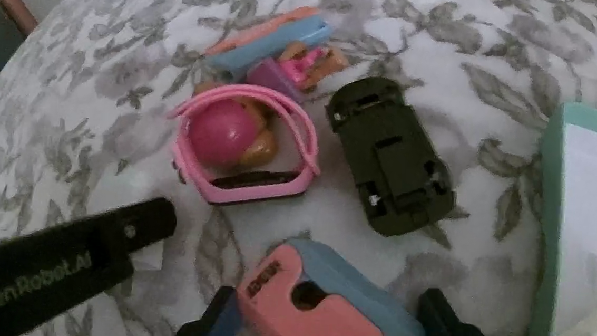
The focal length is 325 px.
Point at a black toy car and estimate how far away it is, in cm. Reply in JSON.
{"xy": [389, 157], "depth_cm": 12.2}
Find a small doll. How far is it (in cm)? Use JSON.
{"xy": [305, 67], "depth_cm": 13.9}
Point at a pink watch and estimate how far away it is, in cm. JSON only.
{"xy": [260, 191], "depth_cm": 13.5}
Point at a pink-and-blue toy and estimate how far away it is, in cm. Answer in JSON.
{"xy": [331, 330], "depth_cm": 10.4}
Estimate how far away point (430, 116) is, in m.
0.155
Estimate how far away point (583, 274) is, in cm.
11.0
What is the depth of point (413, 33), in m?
0.180
